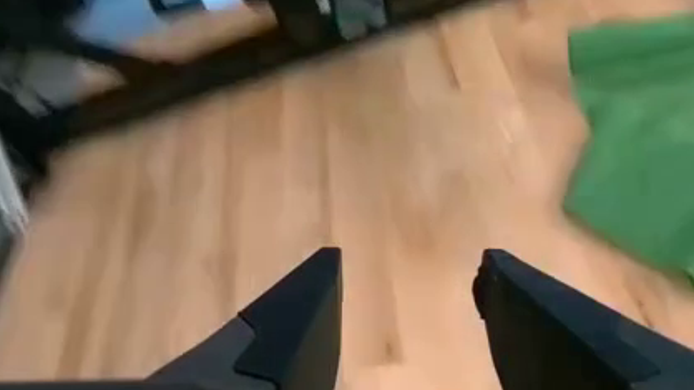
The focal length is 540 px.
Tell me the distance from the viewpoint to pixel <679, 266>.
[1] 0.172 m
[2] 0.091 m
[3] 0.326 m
[3] 0.326 m
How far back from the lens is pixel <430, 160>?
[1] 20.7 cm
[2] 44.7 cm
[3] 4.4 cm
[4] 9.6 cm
[2] 44.7 cm
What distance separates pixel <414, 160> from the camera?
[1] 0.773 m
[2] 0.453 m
[2] 0.453 m
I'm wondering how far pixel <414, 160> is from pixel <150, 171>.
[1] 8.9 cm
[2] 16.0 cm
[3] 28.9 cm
[3] 28.9 cm
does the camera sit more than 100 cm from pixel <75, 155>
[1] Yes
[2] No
[2] No
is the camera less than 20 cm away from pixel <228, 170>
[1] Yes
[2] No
[2] No
